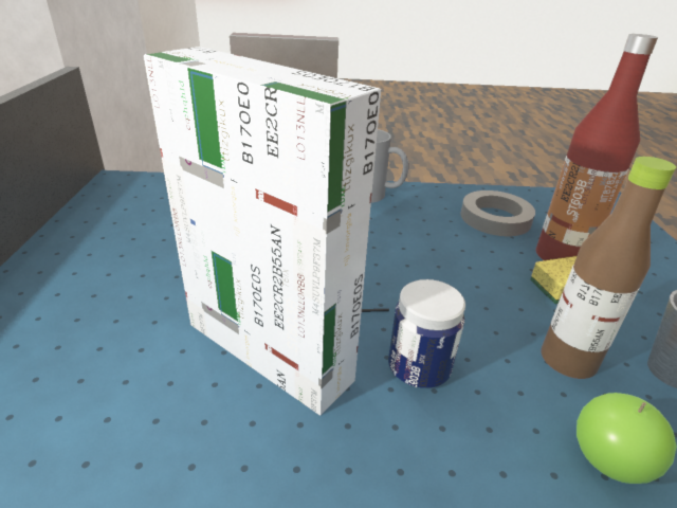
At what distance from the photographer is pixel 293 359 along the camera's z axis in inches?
16.94

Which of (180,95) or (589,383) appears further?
(589,383)

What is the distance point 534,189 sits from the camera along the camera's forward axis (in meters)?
0.89

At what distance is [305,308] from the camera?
386mm

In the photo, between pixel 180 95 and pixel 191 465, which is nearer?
pixel 180 95

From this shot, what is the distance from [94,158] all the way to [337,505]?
75.5 cm

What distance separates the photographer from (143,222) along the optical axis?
28.60 inches

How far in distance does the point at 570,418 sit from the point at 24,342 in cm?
57.1

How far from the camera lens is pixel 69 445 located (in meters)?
0.41

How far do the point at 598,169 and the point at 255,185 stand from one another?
45.4 cm

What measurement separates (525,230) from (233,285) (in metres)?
0.50

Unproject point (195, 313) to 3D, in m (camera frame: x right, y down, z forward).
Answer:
(-0.159, 0.066, 0.519)

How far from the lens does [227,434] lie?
0.42 meters

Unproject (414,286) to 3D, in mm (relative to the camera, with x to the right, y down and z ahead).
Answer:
(75, 32, 462)

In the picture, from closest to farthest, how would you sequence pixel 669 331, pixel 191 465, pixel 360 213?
pixel 360 213 → pixel 191 465 → pixel 669 331

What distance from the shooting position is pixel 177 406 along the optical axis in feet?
1.46

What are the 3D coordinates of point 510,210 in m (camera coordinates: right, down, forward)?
(0.295, -0.075, 0.803)

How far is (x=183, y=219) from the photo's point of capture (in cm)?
44.8

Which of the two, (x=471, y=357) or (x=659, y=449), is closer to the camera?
(x=659, y=449)

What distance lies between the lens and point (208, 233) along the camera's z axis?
0.43 m

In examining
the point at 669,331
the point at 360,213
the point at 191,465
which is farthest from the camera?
the point at 669,331

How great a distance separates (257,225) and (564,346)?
341 millimetres

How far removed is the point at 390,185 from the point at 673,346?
0.47 metres
